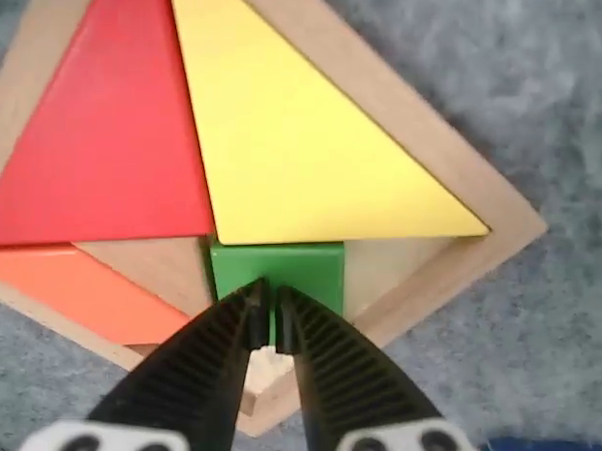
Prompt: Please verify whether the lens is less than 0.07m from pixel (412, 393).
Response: No.

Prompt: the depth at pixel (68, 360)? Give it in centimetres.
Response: It's roughly 15.7cm from the lens.

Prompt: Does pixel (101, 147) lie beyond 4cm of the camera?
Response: Yes.

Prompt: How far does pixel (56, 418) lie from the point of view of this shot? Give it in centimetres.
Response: Close to 17.5cm.

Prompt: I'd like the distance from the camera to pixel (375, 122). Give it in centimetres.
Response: Approximately 9.7cm.

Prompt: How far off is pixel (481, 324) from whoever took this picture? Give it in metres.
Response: Pixel (481, 324) sits about 0.140m away.

